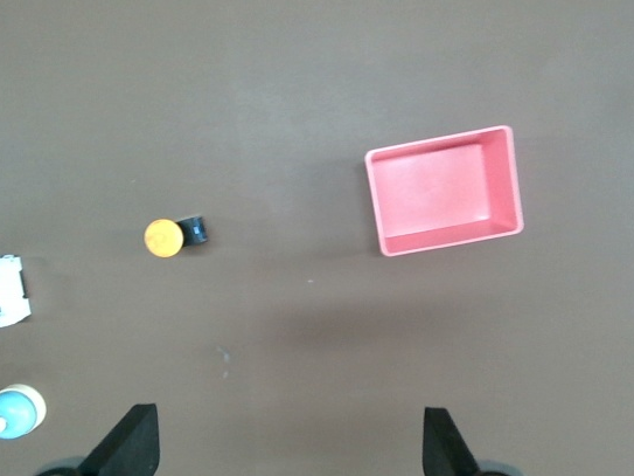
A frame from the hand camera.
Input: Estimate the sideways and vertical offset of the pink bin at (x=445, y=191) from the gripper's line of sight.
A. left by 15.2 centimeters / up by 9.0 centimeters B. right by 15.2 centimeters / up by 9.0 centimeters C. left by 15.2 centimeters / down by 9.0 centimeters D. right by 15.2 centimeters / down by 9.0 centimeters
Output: B.
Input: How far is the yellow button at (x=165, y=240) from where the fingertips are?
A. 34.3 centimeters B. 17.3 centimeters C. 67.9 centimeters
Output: A.
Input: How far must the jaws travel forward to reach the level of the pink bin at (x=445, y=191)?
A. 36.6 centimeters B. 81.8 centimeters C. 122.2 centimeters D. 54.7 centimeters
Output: A.
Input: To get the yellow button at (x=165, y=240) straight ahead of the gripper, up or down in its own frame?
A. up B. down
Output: A.
